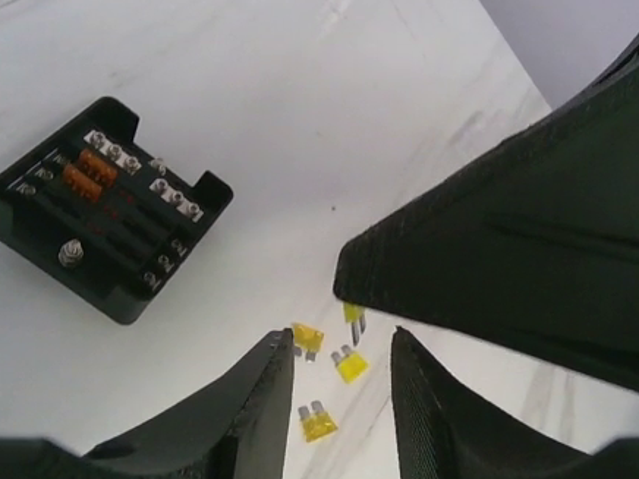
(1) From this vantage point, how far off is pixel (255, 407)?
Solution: 9.2 cm
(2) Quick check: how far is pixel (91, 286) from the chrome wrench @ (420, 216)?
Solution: not in this picture
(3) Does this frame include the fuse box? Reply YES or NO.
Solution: YES
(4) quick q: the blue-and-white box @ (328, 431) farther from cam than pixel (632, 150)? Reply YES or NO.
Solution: not visible
